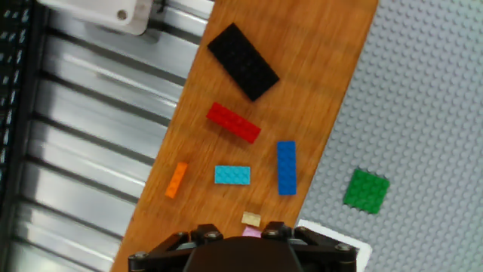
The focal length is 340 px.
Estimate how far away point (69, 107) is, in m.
0.32
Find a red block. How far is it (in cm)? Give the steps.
Pixel: (220, 114)
Edges: (211, 109), (256, 137)
Size in the image = √((256 − 211)² + (137 − 109)²) = 53 px
Real size ≈ 4.9 cm
Depth = focal length × real size / size in the image = 340 × 4.9 / 53 = 31.4 cm
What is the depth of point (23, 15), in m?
0.28
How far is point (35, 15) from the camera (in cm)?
29.1
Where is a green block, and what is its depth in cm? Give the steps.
Pixel: (366, 192)
Edges: (349, 185), (383, 198)
Size in the image = √((383 − 349)² + (198 − 185)²) = 36 px
Real size ≈ 3.4 cm
Depth = focal length × real size / size in the image = 340 × 3.4 / 36 = 32.1 cm
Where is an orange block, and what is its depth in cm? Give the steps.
Pixel: (171, 190)
Edges: (168, 197), (183, 163)
Size in the image = √((183 − 168)² + (197 − 163)²) = 37 px
Real size ≈ 3.5 cm
Depth = focal length × real size / size in the image = 340 × 3.5 / 37 = 32.2 cm
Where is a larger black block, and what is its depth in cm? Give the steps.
Pixel: (237, 55)
Edges: (220, 34), (266, 90)
Size in the image = √((266 − 220)² + (90 − 34)²) = 72 px
Real size ≈ 6.5 cm
Depth = focal length × real size / size in the image = 340 × 6.5 / 72 = 30.7 cm
